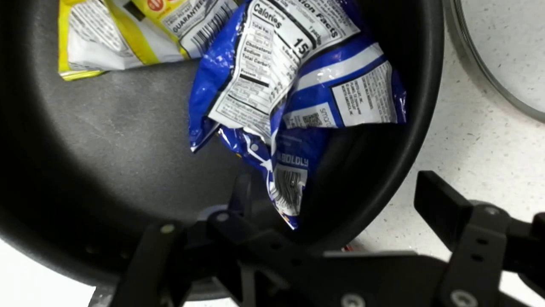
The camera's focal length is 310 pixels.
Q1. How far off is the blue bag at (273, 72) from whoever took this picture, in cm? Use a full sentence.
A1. The distance from the camera to the blue bag at (273, 72) is 17.3 cm.

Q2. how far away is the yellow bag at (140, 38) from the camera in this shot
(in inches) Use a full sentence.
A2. The depth of the yellow bag at (140, 38) is 6.6 in.

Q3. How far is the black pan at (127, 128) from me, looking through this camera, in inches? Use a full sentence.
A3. From where the picture was taken, the black pan at (127, 128) is about 8.6 in away.

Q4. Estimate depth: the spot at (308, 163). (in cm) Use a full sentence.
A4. The estimated depth of the spot at (308, 163) from the camera is 21.6 cm.

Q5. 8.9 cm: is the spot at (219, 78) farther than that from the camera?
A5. Yes

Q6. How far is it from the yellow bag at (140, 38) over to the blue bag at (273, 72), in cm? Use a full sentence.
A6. A string stretched from the yellow bag at (140, 38) to the blue bag at (273, 72) would measure 7.4 cm.

